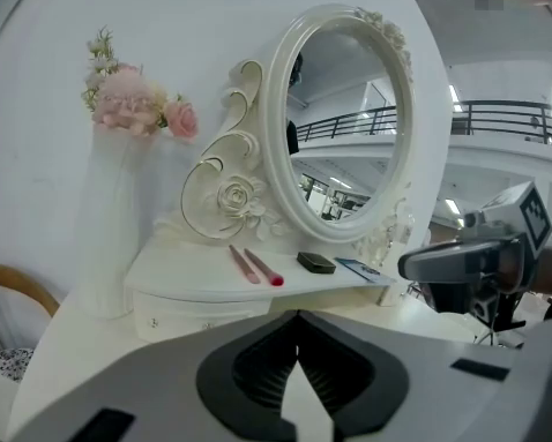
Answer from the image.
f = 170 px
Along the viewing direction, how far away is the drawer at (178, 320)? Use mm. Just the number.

169

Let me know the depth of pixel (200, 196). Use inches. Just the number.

10.8

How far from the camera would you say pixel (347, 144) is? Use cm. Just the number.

380.2

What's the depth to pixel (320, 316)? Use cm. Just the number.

9.3

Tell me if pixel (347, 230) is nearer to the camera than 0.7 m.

yes

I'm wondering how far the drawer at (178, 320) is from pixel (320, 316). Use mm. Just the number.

165

